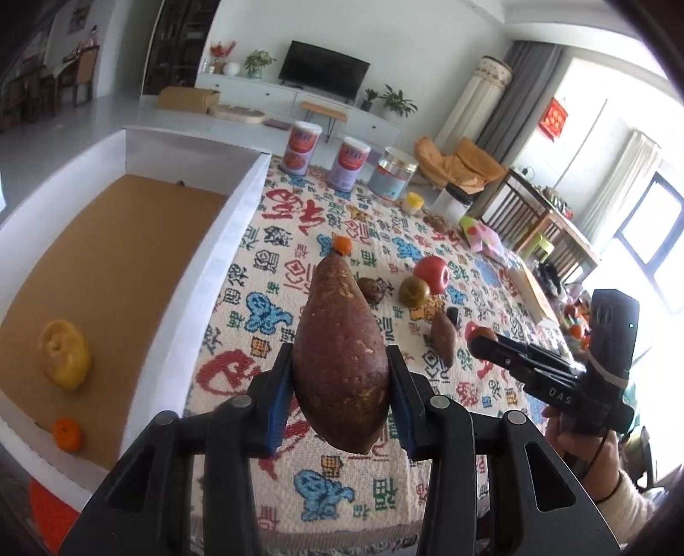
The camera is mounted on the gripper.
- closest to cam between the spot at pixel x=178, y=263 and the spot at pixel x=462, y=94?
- the spot at pixel x=178, y=263
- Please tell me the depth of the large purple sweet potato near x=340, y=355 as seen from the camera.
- roughly 0.093 meters
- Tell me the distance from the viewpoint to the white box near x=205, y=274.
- roughly 0.205 meters
